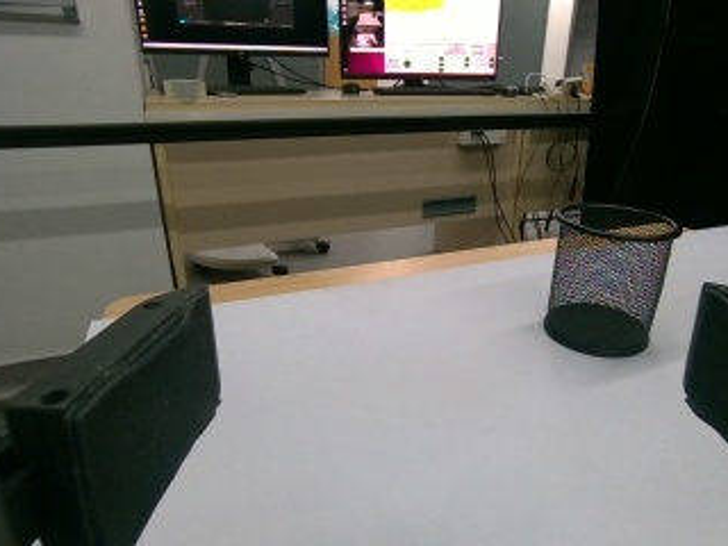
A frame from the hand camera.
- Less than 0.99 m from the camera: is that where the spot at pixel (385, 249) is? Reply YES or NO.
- NO
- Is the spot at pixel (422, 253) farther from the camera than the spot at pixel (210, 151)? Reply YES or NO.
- YES
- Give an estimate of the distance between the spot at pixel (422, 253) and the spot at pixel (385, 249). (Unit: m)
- About 0.18 m apart.
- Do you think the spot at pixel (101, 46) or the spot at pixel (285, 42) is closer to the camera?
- The spot at pixel (101, 46) sits closer.
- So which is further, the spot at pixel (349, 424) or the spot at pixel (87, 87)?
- The farther one is the spot at pixel (87, 87).
